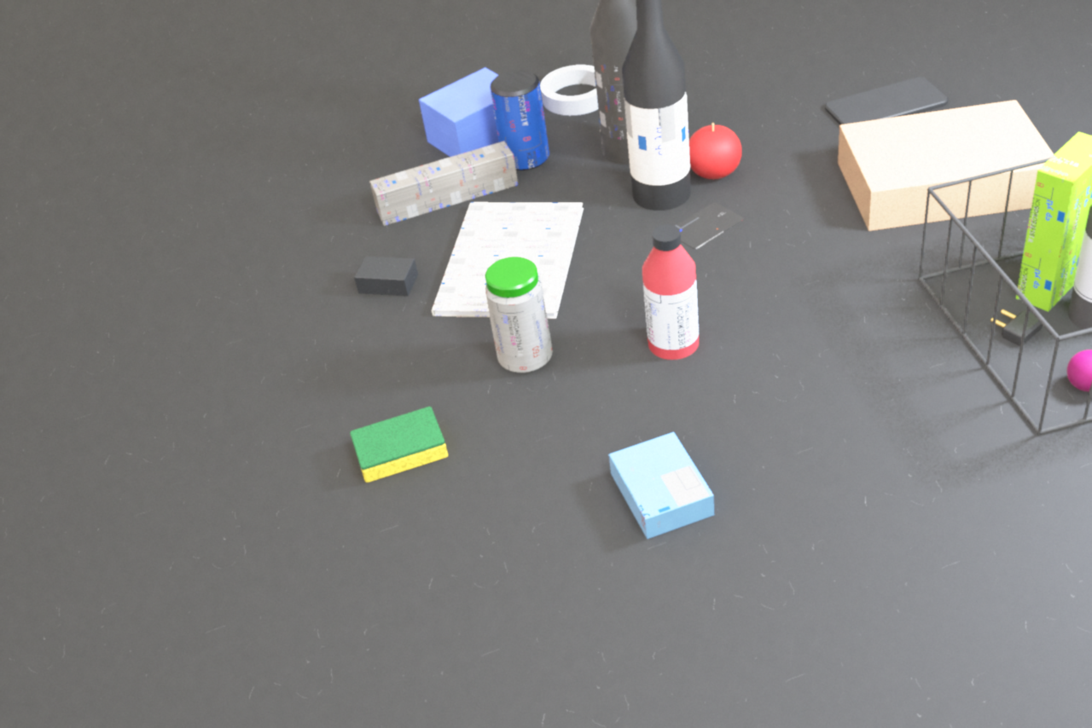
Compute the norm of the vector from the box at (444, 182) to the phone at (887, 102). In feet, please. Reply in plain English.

Estimated: 2 ft.

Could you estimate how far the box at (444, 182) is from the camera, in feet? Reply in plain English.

Close to 6 ft.

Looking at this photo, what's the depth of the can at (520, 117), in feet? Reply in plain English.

6 ft from the camera.

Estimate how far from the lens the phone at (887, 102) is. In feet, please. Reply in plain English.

6 ft.

